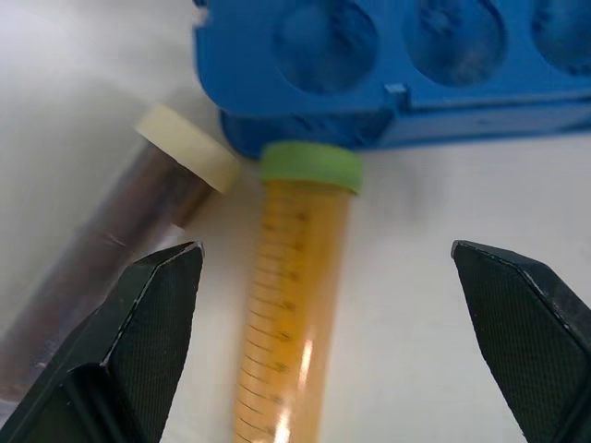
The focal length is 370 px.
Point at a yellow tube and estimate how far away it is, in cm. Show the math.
Pixel: (280, 388)
Edges: (251, 291), (334, 303)
Span in the image = √((334 - 251)² + (303 - 291)²) = 84 px
Physical span ≈ 2.9 cm
Depth = focal length · physical span / span in the image = 370 · 2.9 / 84 = 12.8 cm
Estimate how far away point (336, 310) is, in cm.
13.0
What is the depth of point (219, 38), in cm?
10.1
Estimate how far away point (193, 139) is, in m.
0.12
